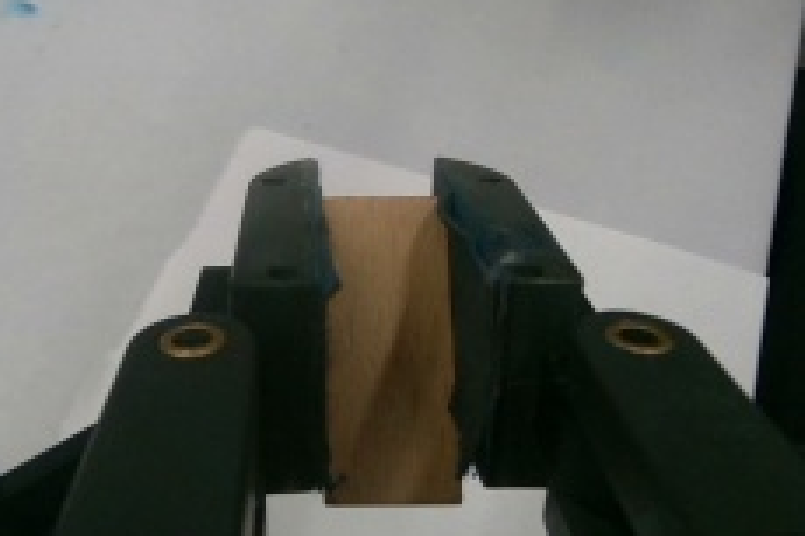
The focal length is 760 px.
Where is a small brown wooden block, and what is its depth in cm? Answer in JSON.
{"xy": [390, 338], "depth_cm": 9.6}
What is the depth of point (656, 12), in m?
0.223
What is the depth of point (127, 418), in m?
0.067
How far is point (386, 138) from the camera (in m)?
0.210
